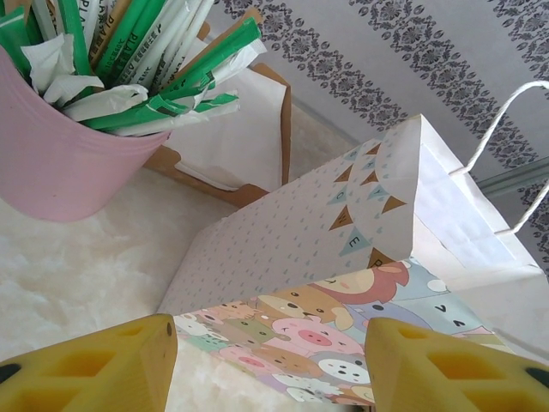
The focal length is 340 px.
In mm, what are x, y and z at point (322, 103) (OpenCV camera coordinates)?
(105, -208, 666)

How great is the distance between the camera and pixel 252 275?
0.230m

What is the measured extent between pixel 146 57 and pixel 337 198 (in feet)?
0.502

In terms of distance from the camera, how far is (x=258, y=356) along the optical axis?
310 millimetres

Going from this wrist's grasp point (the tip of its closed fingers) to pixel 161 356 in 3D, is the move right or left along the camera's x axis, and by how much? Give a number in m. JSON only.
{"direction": "left", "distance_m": 0.027}

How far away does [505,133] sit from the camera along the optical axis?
0.716 m

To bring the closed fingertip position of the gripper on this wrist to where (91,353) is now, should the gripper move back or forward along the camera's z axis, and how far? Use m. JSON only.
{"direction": "back", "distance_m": 0.023}

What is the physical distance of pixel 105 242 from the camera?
322mm

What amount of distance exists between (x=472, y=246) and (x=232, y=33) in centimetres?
25.3

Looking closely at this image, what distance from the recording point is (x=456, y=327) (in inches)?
6.59

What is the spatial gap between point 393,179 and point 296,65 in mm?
476

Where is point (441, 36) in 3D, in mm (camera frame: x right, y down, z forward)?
(276, -276, 534)

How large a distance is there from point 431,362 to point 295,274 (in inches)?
5.02

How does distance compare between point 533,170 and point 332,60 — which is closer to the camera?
point 332,60

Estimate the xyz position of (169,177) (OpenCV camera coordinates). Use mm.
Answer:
(-114, -36, 388)

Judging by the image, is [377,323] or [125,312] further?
[125,312]

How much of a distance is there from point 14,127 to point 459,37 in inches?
24.02

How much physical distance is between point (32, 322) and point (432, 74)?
67.1 centimetres

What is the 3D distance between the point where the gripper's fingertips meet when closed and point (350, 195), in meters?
0.121

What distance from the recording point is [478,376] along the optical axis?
6.8 centimetres

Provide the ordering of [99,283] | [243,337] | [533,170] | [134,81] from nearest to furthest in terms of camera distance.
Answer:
[134,81], [243,337], [99,283], [533,170]

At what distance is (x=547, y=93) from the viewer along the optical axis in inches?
24.39

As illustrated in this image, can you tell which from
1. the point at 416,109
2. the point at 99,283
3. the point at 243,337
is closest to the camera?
the point at 243,337

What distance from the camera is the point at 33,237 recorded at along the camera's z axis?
0.285 meters

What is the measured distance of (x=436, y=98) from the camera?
25.36 inches

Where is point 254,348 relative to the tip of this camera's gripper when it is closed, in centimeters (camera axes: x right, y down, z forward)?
(-1.3, 8.8, 20.0)

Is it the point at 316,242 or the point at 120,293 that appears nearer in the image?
the point at 316,242
